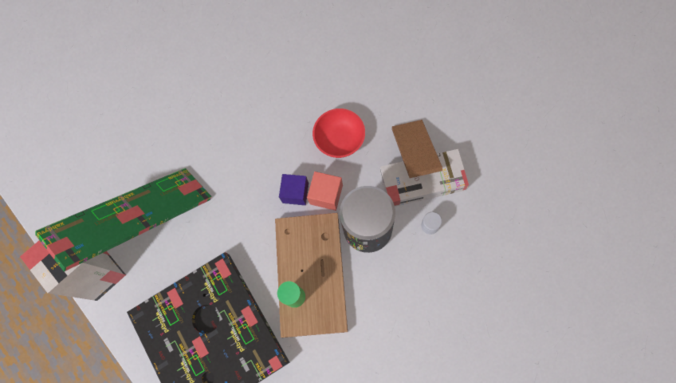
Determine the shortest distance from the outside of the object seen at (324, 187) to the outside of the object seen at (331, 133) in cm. 3.3
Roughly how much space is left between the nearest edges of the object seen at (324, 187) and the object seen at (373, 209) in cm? 1.9
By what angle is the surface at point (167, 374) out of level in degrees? 0
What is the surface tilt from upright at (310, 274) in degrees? 90
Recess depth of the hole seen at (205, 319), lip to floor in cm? 1.4
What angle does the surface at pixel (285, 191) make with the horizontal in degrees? 0
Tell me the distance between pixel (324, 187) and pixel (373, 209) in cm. 11.2
